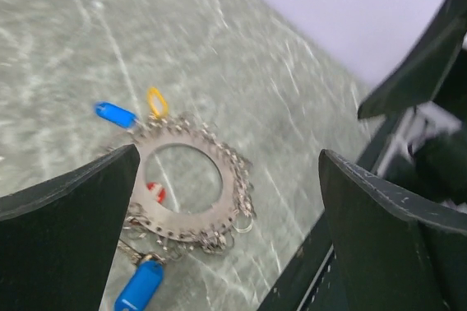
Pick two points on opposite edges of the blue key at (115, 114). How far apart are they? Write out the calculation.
True span ≈ 4.8 cm
Endpoints: (95, 105), (134, 123)
Span in pixels = √((134 − 95)² + (123 − 105)²) = 43 px
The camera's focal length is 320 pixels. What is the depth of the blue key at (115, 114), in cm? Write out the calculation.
Depth = focal length × true span / span in pixels = 320 × 4.8 / 43 = 35.7 cm
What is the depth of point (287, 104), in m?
0.510
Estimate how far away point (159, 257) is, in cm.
28.4
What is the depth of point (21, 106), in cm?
32.4
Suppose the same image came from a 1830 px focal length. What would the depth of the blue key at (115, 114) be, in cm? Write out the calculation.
Depth = focal length × true span / span in pixels = 1830 × 4.8 / 43 = 204.3 cm
